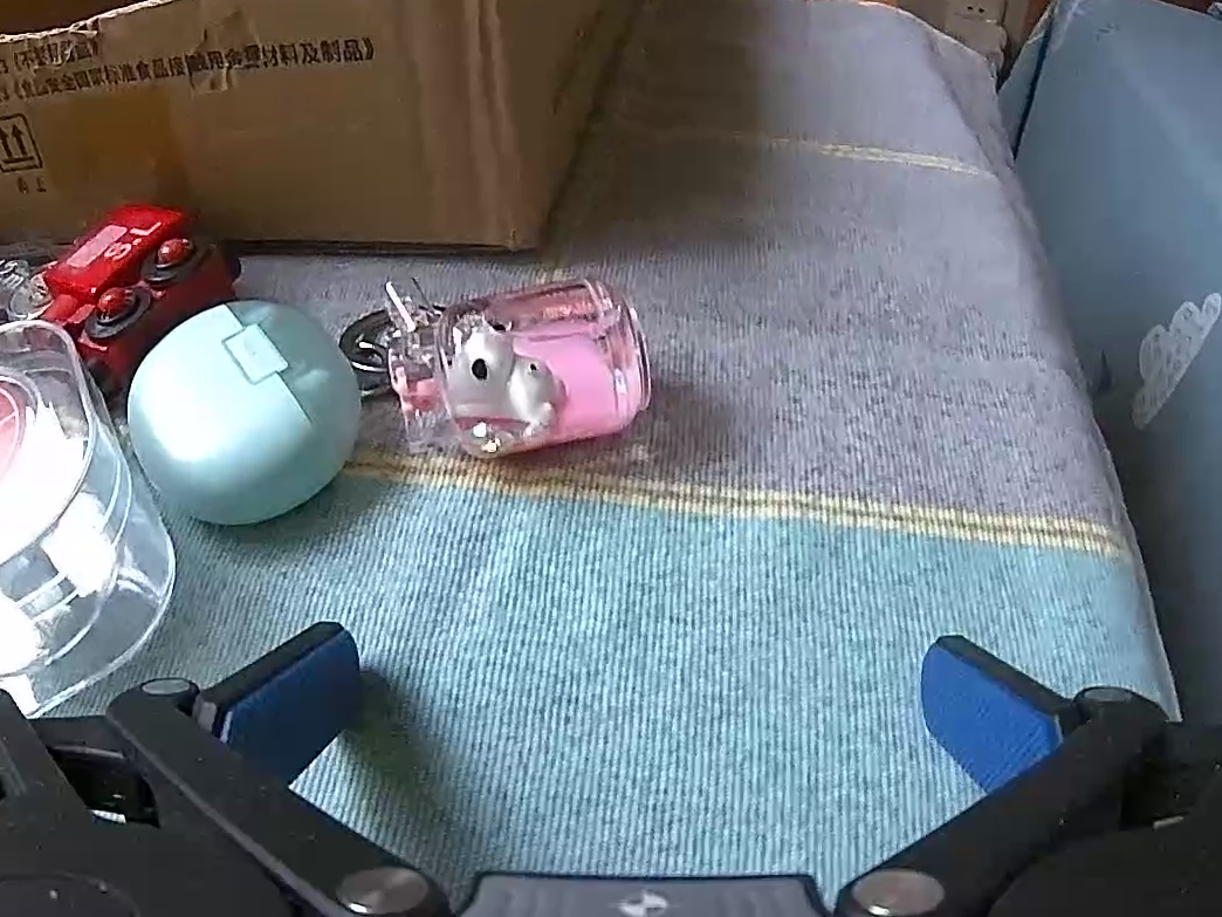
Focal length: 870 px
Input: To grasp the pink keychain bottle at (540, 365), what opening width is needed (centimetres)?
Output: Roughly 3.3 centimetres
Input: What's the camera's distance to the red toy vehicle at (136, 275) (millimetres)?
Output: Roughly 188 millimetres
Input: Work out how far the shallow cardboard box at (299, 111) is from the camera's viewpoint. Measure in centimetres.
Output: Roughly 19.1 centimetres
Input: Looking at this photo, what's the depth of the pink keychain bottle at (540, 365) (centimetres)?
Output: Roughly 16.6 centimetres
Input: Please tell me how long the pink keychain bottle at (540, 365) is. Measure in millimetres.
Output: Roughly 52 millimetres
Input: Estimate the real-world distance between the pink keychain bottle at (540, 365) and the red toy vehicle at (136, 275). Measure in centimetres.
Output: Roughly 11.2 centimetres
